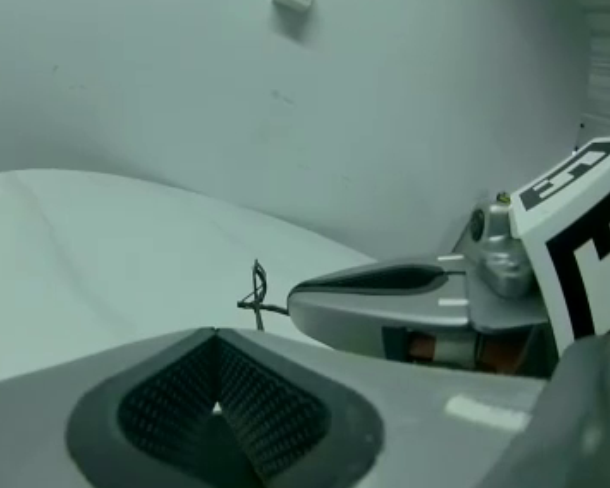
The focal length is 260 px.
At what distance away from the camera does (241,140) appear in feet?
1.96

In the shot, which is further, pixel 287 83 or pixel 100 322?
pixel 287 83

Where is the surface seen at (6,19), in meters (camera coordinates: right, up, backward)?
(-0.666, 0.537, -0.190)

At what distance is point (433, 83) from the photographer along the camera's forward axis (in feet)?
2.42

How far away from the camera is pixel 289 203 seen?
73.6 cm

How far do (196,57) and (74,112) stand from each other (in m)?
0.34

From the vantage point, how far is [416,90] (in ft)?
2.37

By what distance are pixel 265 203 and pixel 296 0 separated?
51.9 centimetres

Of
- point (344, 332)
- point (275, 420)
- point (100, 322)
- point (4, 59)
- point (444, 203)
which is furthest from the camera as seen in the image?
point (444, 203)

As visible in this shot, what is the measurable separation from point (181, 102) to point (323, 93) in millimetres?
367

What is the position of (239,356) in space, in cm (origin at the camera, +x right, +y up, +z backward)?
(-2.3, -4.4, -9.6)

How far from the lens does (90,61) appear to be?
35.6 cm

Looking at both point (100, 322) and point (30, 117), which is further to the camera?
point (30, 117)

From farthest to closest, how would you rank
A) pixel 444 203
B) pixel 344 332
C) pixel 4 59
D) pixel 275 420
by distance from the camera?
pixel 444 203 → pixel 4 59 → pixel 344 332 → pixel 275 420

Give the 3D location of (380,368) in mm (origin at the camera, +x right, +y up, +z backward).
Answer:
(25, -39, -84)

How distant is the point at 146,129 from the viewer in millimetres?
492

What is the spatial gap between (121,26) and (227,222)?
532 millimetres

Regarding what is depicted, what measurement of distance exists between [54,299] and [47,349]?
62 millimetres

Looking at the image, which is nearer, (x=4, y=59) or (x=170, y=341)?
(x=170, y=341)

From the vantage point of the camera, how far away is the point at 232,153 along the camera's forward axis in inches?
23.87

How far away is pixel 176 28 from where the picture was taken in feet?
1.34

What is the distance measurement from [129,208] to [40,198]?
0.536 ft

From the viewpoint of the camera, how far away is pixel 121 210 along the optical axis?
37.5 centimetres
